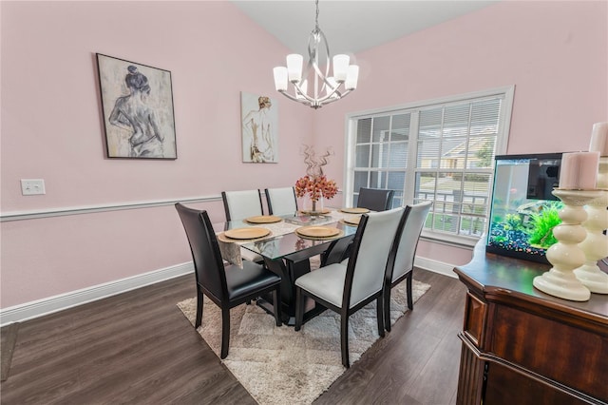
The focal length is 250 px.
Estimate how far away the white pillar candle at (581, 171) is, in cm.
73.6
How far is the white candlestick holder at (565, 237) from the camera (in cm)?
75.3
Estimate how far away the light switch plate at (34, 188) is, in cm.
195.2
